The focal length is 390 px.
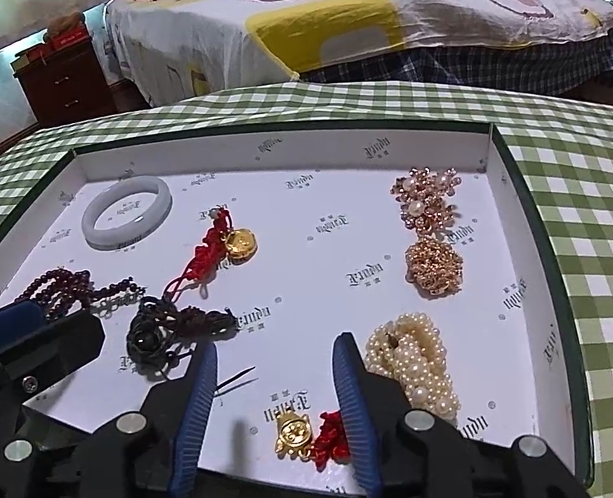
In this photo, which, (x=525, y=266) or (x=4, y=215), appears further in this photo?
(x=4, y=215)

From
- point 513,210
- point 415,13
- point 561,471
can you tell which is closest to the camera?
point 561,471

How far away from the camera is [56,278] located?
20.2 cm

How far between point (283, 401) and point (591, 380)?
5.43 inches

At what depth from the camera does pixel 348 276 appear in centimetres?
19.0

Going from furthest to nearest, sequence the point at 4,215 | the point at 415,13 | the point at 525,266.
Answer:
1. the point at 415,13
2. the point at 4,215
3. the point at 525,266

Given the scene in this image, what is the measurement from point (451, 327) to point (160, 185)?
206mm

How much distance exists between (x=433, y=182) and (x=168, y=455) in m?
0.190

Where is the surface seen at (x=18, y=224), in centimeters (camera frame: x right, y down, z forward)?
(-21.2, -1.9, 23.1)

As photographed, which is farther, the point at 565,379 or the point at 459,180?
the point at 459,180

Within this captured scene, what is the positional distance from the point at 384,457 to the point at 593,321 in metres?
0.150

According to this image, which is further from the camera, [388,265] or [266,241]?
[266,241]

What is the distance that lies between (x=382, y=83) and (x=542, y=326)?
1.151 feet

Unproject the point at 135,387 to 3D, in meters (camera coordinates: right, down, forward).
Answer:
(-0.077, 0.063, 0.157)

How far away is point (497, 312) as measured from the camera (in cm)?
16.3

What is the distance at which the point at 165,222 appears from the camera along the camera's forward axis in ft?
0.792

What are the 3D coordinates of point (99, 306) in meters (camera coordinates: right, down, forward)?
(-0.115, 0.033, 0.195)

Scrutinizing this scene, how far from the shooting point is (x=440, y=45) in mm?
514

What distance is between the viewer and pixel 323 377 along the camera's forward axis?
0.504 feet

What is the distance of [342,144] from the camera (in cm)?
24.7

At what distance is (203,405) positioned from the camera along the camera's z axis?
9.3 cm

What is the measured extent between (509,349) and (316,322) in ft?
0.290

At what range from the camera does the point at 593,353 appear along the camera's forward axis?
0.458ft
